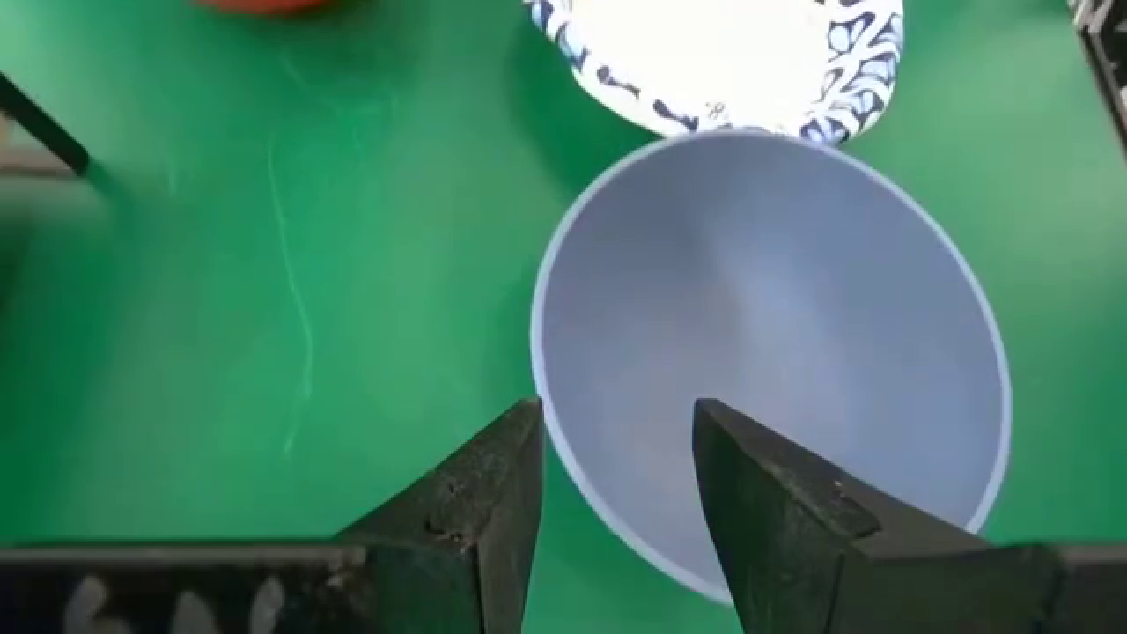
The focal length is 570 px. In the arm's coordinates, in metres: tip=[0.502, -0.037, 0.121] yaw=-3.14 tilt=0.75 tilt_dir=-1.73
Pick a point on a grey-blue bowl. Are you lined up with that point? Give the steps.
Grey-blue bowl: at (773, 335)
Where the gripper would land if it went straight down: (585, 456)
Offset right in the image ≈ 0.087 m
Offset up in the image ≈ 0.060 m
Image right, in the arm's axes = (cos(yaw), sin(yaw)) = (cos(-3.14), sin(-3.14)) = (-1.000, -0.002)
Image up, in the arm's axes = (-sin(yaw), cos(yaw)) = (0.002, -1.000)
Move = offset right × image right + offset up × image up = 0.087 × (-1.000, -0.002) + 0.060 × (0.002, -1.000) = (-0.087, -0.060) m
Goal = tip + move = (0.502, -0.037) + (-0.087, -0.060) = (0.415, -0.097) m
Distance to move = √((-0.087)² + (-0.060)²) = 0.106 m
Lined up (within 0.02 m)? 0.106 ≥ 0.02, so no
